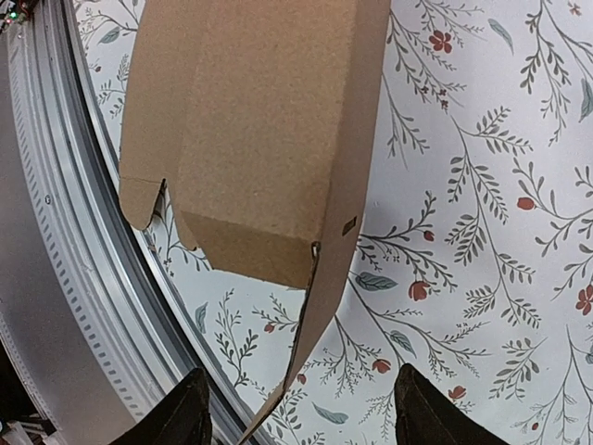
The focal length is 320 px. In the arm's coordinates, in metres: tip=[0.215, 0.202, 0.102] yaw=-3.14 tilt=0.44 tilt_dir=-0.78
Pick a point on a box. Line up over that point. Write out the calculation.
Box: at (272, 106)
Where the gripper would land: (351, 289)
Error right in the image ≈ -0.007 m
Error up in the image ≈ 0.086 m
Image right, in the arm's axes = (cos(yaw), sin(yaw)) = (cos(-3.14), sin(-3.14)) = (-1.000, -0.002)
Image up, in the arm's axes = (-sin(yaw), cos(yaw)) = (0.002, -1.000)
Move = error right × image right + error up × image up = -0.007 × (-1.000, -0.002) + 0.086 × (0.002, -1.000) = (0.007, -0.086) m
New position = tip + move = (0.215, 0.202) + (0.007, -0.086) = (0.222, 0.116) m
Distance to move = √(0.007² + (-0.086)²) = 0.086 m
Lined up before moving (within 0.02 m)? 0.086 ≥ 0.02, so no
